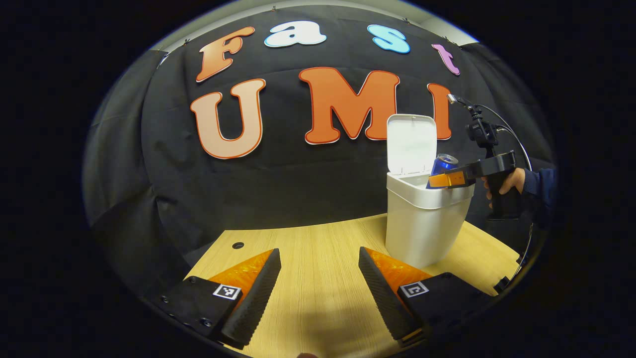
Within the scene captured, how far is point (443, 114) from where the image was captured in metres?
0.49

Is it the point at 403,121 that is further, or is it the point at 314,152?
the point at 314,152

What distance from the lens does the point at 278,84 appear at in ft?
1.34

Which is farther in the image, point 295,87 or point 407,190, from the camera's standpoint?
point 295,87

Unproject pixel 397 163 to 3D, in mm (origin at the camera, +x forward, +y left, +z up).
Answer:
(428, -238, 65)

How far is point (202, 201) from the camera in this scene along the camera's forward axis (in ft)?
1.80

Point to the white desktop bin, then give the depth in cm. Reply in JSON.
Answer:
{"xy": [422, 224], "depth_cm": 28.8}

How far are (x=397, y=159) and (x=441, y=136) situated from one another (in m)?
0.37

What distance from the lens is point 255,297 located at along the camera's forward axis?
67mm

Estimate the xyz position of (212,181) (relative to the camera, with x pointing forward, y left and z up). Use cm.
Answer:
(53.0, 41.0, 0.6)

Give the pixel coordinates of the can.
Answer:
(443, 162)

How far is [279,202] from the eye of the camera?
23.90 inches

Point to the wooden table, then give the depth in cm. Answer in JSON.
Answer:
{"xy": [318, 249], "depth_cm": 53.3}

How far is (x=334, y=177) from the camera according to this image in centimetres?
58.5

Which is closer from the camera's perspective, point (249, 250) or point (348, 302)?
point (348, 302)

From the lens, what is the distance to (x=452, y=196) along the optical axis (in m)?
0.26

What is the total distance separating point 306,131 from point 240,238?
0.58 meters

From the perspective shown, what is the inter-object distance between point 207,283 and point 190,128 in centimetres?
62.8

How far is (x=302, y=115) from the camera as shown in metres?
0.47

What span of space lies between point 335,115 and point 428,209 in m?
0.41
